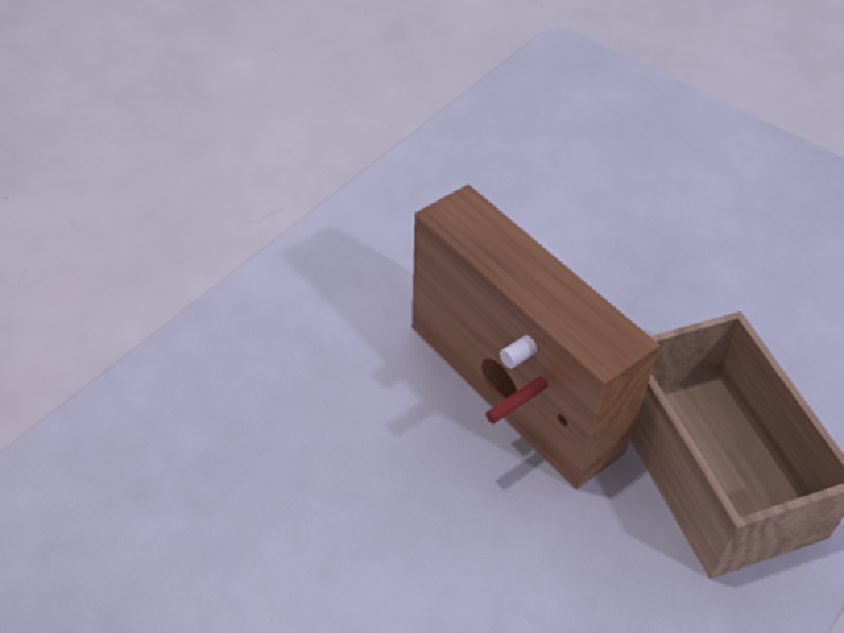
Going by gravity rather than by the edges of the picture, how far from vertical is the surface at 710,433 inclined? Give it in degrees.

90

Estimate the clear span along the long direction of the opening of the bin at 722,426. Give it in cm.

7.4

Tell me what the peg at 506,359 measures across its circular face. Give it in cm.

0.7

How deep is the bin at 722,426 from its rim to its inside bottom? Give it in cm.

3.4

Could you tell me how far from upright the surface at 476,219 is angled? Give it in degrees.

90

